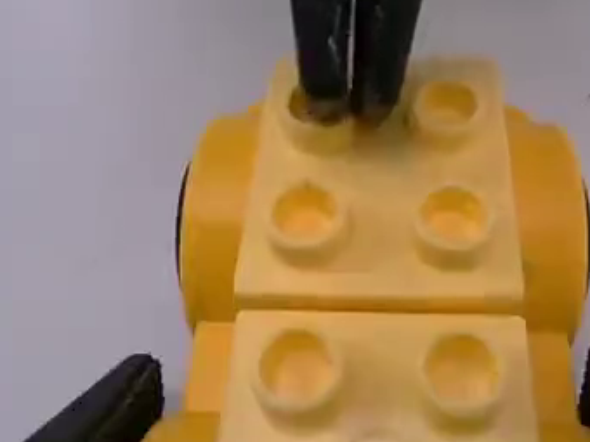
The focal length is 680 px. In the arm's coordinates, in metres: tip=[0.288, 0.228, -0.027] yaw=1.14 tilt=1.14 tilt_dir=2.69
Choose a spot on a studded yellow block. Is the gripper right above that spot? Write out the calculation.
Studded yellow block: pixel (375, 429)
Spot straight below the gripper: (380, 390)
Gap right in the picture ≈ -0.001 m
Gap up in the picture ≈ -0.013 m
Picture right, in the arm's axes = (cos(yaw), sin(yaw)) = (cos(1.14), sin(1.14)) = (0.418, 0.909)
Picture up, in the arm's axes = (-sin(yaw), cos(yaw)) = (-0.909, 0.418)
Move = gap right × picture right + gap up × picture up = -0.001 × (0.418, 0.909) + (-0.013) × (-0.909, 0.418) = (0.011, -0.006) m
New position = tip + move = (0.288, 0.228) + (0.011, -0.006) = (0.299, 0.222) m
Length of the move = √(0.011² + (-0.006)²) = 0.013 m
Lined up (within 0.02 m)? 0.013 < 0.02, so yes
